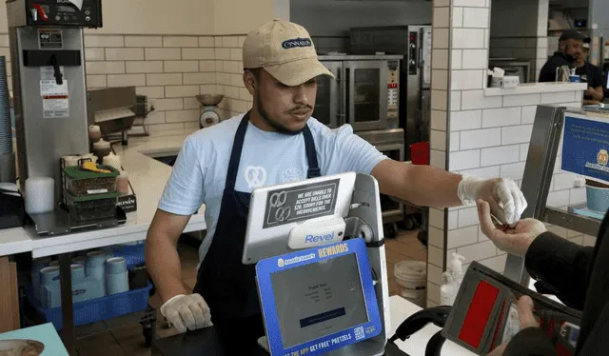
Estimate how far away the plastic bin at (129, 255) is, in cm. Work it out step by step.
Edge pixels: (112, 251), (144, 251)
Real size ≈ 17.2 cm
Apparent size = 144 - 112 = 32 px
Focal length ≈ 650 px
Depth = focal length × real size / apparent size = 650 × 17.2 / 32 = 349.4 cm
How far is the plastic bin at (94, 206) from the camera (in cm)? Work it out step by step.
Edge pixels: (65, 206), (117, 205)
Real size ≈ 22.5 cm
Apparent size = √((117 - 65)² + (206 - 205)²) = 52 px
Depth = focal length × real size / apparent size = 650 × 22.5 / 52 = 281.2 cm
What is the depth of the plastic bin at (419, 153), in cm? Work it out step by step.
Edge pixels: (420, 141), (419, 164)
Real size ≈ 13.8 cm
Apparent size = √((420 - 419)² + (164 - 141)²) = 23 px
Depth = focal length × real size / apparent size = 650 × 13.8 / 23 = 390.0 cm
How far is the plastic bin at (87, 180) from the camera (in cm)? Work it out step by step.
Edge pixels: (63, 174), (119, 174)
Real size ≈ 24.4 cm
Apparent size = 119 - 63 = 56 px
Depth = focal length × real size / apparent size = 650 × 24.4 / 56 = 283.2 cm
